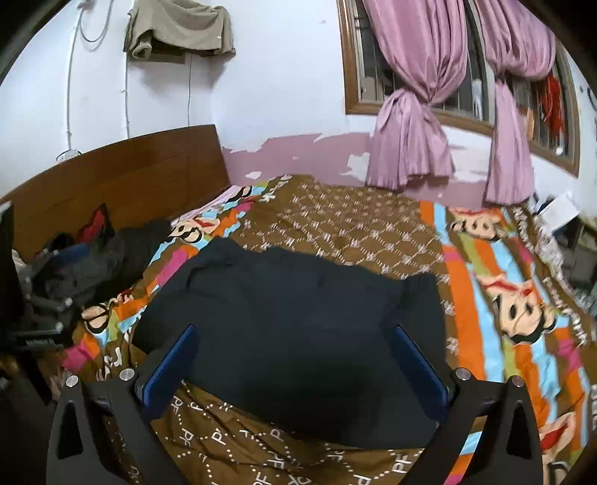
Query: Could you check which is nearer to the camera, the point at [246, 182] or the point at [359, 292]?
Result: The point at [359, 292]
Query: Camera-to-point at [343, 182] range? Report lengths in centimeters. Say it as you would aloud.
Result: One hundred thirty centimetres
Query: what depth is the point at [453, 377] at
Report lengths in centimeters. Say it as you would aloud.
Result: Six centimetres
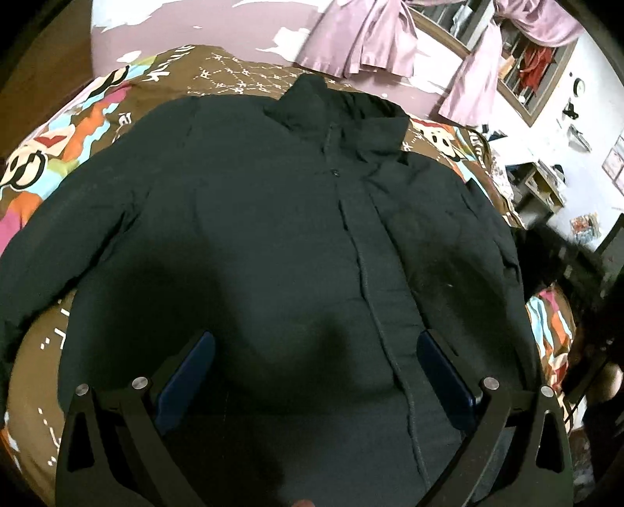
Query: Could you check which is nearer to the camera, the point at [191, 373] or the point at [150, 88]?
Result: The point at [191, 373]
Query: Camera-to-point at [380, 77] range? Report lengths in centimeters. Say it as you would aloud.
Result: Eighty-three centimetres
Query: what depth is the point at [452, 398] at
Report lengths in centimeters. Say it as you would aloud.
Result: Seven centimetres
